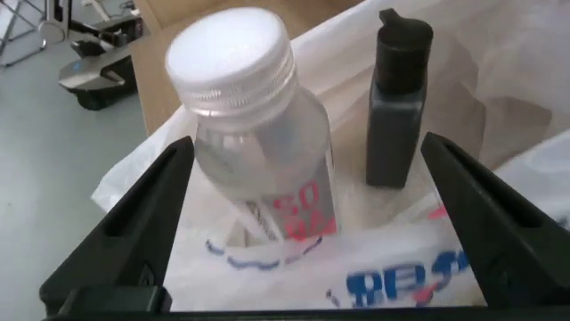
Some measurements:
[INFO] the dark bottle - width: 3.4 centimetres
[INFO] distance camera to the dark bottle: 18.9 centimetres
